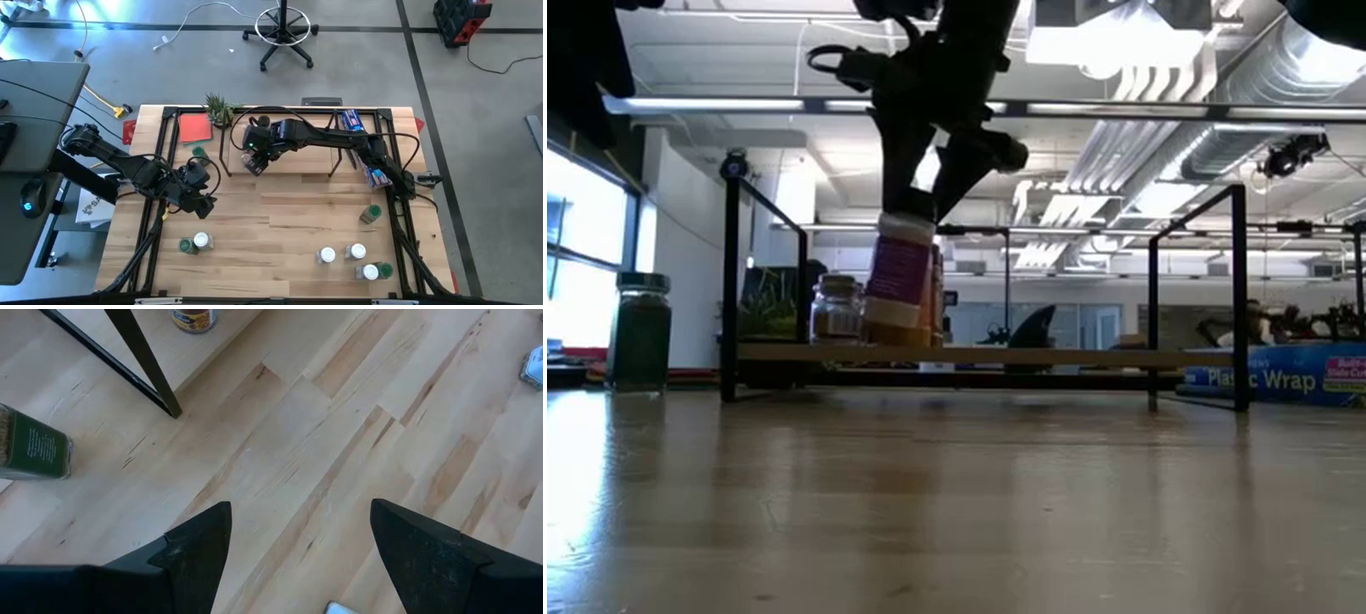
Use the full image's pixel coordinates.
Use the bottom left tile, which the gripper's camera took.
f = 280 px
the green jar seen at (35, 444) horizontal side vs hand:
left
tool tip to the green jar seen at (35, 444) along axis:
10 centimetres
